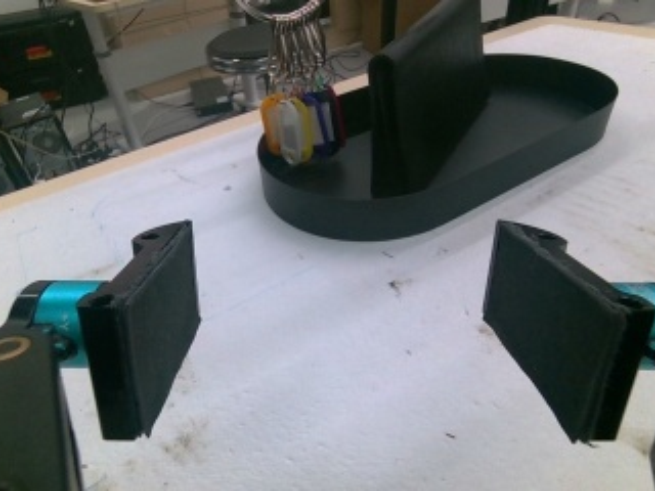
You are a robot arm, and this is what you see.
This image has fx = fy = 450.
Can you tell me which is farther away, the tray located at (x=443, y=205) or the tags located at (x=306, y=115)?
The tags.
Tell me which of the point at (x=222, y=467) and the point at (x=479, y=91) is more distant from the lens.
The point at (x=479, y=91).
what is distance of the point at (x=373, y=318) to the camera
22.4 cm.
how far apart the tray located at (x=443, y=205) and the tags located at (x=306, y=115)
11.9 cm.
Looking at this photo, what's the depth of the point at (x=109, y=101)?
235.5 cm.
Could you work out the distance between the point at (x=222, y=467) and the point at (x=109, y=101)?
262.1 cm.
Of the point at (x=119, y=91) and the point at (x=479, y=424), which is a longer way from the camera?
The point at (x=119, y=91).
